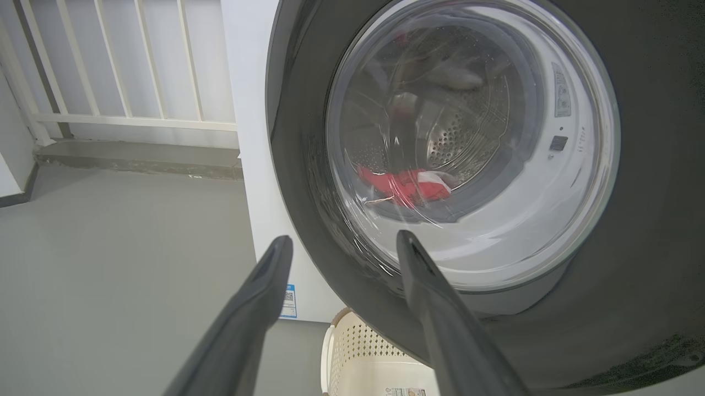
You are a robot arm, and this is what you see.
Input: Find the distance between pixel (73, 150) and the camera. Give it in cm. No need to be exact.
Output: 106 centimetres
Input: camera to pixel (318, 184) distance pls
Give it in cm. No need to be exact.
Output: 40 centimetres
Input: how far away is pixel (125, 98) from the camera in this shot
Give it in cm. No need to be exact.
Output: 99 centimetres
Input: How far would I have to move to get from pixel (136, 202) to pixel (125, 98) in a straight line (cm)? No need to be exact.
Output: 42 centimetres
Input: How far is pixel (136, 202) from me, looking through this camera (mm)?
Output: 895 millimetres
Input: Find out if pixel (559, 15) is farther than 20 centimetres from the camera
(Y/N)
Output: Y
